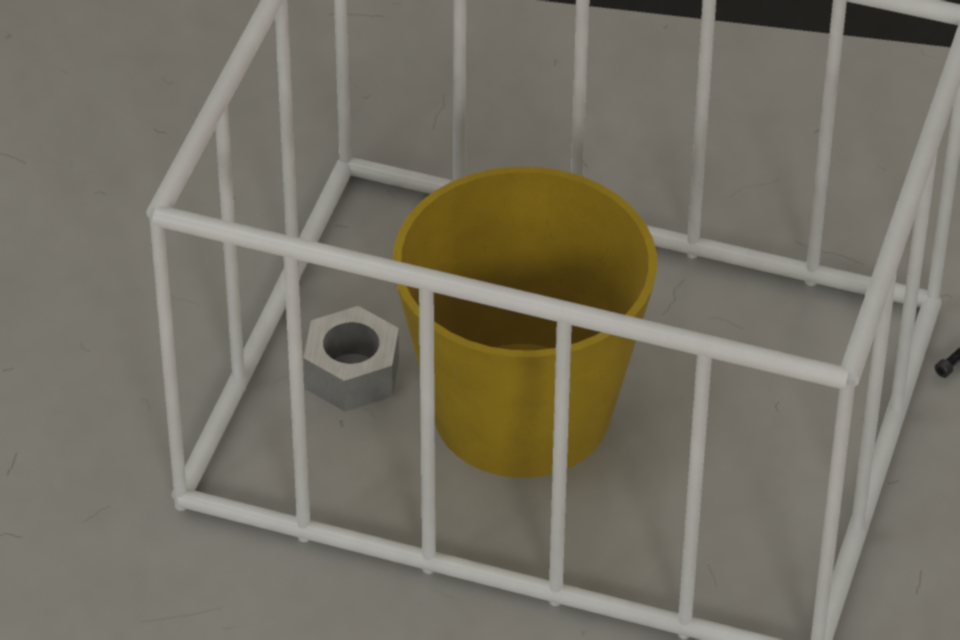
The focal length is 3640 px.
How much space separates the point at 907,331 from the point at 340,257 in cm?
22.6

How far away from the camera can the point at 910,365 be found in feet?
4.32

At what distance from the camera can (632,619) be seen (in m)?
1.24

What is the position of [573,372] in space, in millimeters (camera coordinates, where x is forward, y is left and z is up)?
(1237, -32, -18)

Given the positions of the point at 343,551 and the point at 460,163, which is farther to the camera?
the point at 460,163

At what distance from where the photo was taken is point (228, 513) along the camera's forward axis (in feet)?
4.17

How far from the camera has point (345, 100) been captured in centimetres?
136.3

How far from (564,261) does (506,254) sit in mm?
21

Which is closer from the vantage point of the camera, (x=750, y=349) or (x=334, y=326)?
(x=750, y=349)

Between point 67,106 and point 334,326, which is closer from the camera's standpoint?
point 334,326

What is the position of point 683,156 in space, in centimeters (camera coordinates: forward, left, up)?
(140.1, -7.8, 6.3)

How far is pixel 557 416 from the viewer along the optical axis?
3.868ft

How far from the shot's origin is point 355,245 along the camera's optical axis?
4.487 ft

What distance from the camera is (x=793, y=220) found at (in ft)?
4.52

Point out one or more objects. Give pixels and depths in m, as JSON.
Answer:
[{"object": "cup", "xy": [539, 255], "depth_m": 1.304}]

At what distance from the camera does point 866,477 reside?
4.076 feet

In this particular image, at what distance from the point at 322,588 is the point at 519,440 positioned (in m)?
0.09

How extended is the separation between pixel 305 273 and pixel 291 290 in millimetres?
182
